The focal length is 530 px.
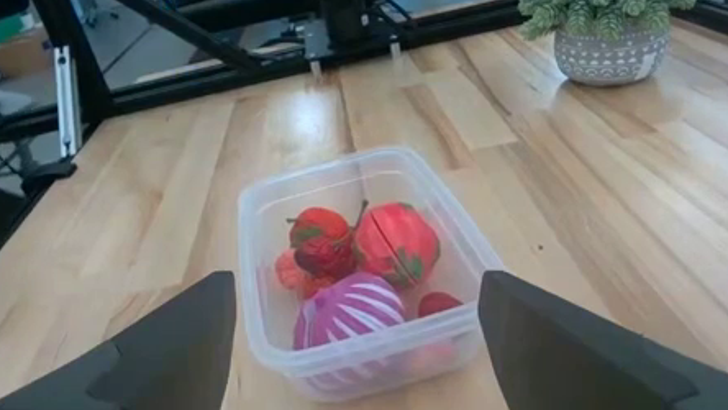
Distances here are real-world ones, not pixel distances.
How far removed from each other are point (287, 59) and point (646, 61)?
42.3 cm

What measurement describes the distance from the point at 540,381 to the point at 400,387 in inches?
7.45

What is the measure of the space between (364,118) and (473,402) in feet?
1.147

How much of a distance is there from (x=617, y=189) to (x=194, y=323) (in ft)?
1.169

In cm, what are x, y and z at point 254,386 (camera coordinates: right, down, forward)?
(-5.8, 9.6, 28.0)

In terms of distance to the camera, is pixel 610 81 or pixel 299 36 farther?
pixel 299 36

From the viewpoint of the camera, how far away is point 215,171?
19.96 inches

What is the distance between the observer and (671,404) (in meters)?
0.062

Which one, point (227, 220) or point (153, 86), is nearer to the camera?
point (227, 220)

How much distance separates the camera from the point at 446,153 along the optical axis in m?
0.458

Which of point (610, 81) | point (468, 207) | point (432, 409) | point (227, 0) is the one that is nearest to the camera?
point (432, 409)

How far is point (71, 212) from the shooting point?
19.35 inches

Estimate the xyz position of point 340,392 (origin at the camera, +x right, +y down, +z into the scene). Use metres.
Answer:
(-0.012, 0.091, 0.258)

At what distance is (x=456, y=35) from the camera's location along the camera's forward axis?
0.712 m

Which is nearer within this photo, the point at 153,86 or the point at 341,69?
the point at 341,69

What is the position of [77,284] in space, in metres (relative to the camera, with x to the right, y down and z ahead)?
(-0.218, 0.061, 0.386)

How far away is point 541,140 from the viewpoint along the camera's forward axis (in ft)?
1.471

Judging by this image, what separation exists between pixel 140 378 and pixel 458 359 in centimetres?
22.5

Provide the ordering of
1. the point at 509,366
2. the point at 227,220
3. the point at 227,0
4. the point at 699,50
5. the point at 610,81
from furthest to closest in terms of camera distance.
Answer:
the point at 227,0, the point at 699,50, the point at 610,81, the point at 227,220, the point at 509,366

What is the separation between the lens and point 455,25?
0.711 meters

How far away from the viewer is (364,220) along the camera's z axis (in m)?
0.314

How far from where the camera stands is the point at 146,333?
0.239ft
